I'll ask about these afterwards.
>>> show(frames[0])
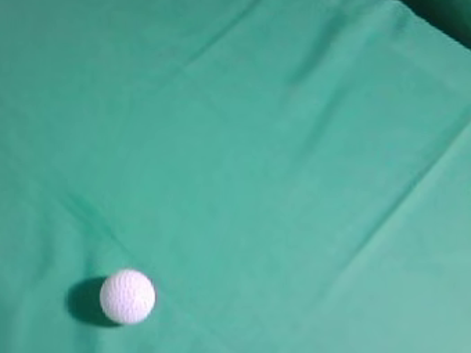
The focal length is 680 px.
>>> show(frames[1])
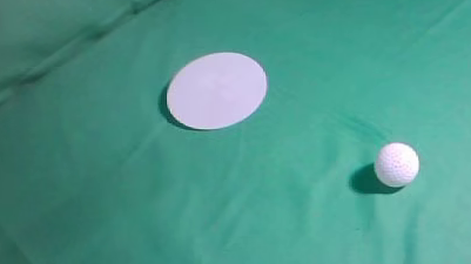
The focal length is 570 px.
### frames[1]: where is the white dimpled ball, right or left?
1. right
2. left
1.

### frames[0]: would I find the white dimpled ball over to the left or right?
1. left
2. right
1.

